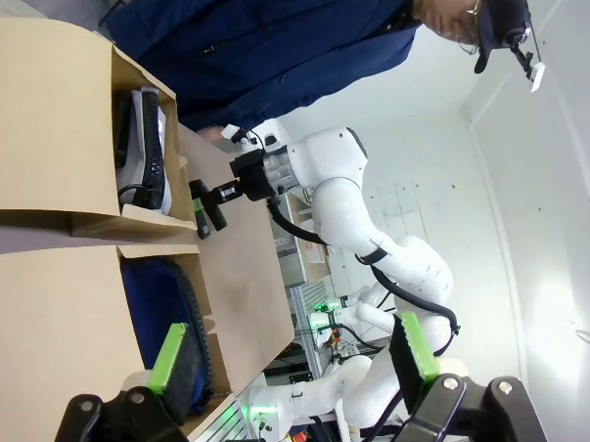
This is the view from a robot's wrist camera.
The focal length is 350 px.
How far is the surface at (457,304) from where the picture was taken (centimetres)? 332.0 cm
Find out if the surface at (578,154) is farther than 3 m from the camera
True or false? false
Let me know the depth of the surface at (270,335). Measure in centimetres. 95.0 cm
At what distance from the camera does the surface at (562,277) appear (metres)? 2.294 m
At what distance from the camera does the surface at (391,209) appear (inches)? 144.7 in
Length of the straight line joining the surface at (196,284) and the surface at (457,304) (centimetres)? 343.0 cm
